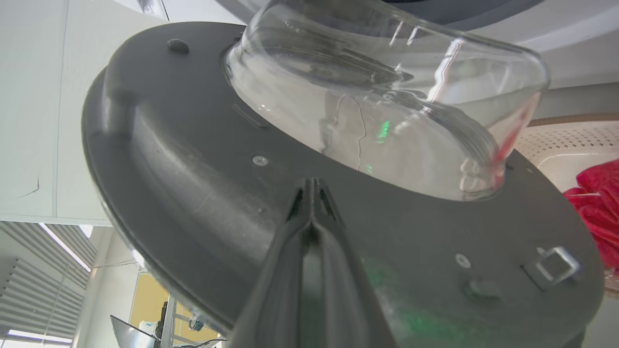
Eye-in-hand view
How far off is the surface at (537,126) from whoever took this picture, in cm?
40.1 cm
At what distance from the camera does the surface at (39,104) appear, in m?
0.786 m
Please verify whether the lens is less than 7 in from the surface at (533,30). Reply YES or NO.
NO
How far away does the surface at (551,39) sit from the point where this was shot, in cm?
29.6 cm
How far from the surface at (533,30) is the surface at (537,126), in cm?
18.4 cm
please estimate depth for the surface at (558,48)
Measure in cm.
30.5 cm
